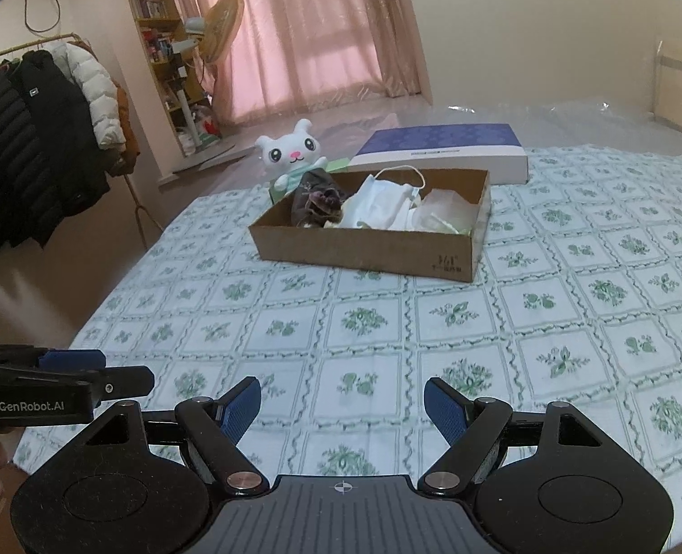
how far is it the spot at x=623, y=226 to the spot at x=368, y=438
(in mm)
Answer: About 486 mm.
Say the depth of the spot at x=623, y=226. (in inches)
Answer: About 15.1 in.
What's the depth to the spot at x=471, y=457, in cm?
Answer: About 6.1 cm.
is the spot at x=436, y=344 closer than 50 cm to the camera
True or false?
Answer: True.
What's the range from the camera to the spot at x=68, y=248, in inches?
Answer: About 44.2 in.
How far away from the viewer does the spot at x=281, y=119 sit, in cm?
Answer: About 208.8 cm.
